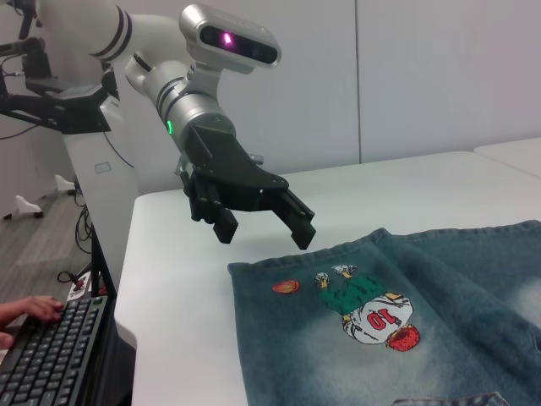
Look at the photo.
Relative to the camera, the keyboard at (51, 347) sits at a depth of 772 mm.
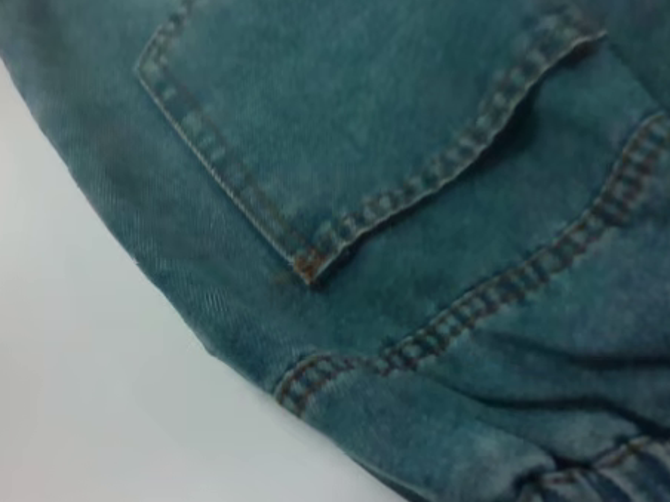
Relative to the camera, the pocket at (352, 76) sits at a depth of 284 mm.
